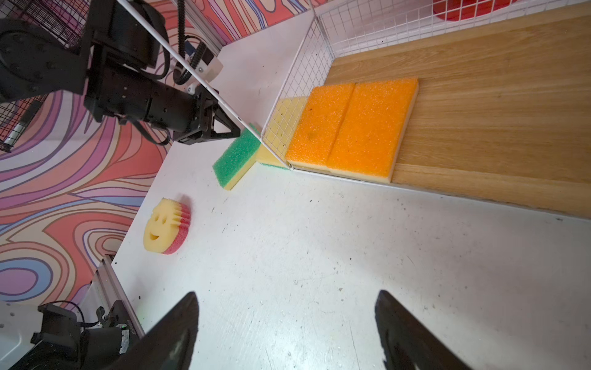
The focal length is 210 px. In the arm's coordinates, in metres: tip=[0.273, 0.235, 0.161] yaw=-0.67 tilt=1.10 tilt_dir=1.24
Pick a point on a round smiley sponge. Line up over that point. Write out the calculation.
Round smiley sponge: pixel (167, 228)
Where the gripper would land: (364, 307)
Gap right in the image ≈ -0.331 m
Gap up in the image ≈ 0.129 m
Image right, in the arm's axes = (cos(yaw), sin(yaw)) = (cos(-0.67), sin(-0.67)) = (0.784, -0.621)
Image up, in the arm's axes = (-sin(yaw), cos(yaw)) = (0.621, 0.784)
Move = gap right * image right + gap up * image up = -0.331 * (0.784, -0.621) + 0.129 * (0.621, 0.784) = (-0.179, 0.307) m
Goal = tip + move = (0.273, 0.235) + (-0.179, 0.307) = (0.094, 0.542) m
Length of the move = sqrt((-0.179)^2 + 0.307^2) = 0.355 m
Already lined up (within 0.02 m)? 0.355 >= 0.02, so no
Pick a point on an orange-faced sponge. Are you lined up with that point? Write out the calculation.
Orange-faced sponge: pixel (366, 147)
Where the gripper would land: (364, 307)
Gap right in the image ≈ 0.040 m
Gap up in the image ≈ 0.146 m
Image right, in the arm's axes = (cos(yaw), sin(yaw)) = (cos(-0.67), sin(-0.67)) = (0.784, -0.621)
Image up, in the arm's axes = (-sin(yaw), cos(yaw)) = (0.621, 0.784)
Move = gap right * image right + gap up * image up = 0.040 * (0.784, -0.621) + 0.146 * (0.621, 0.784) = (0.122, 0.090) m
Goal = tip + move = (0.273, 0.235) + (0.122, 0.090) = (0.395, 0.325) m
Length of the move = sqrt(0.122^2 + 0.090^2) = 0.152 m
Lined up (within 0.02 m)? 0.152 >= 0.02, so no
